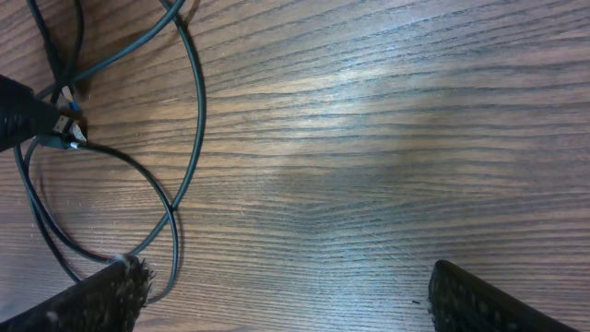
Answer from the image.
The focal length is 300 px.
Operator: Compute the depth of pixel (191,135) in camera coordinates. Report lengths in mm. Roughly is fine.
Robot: It's roughly 195 mm from the lens.
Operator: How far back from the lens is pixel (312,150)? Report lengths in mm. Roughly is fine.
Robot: Roughly 173 mm from the viewpoint.
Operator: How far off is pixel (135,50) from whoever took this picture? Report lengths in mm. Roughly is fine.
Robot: Around 194 mm.
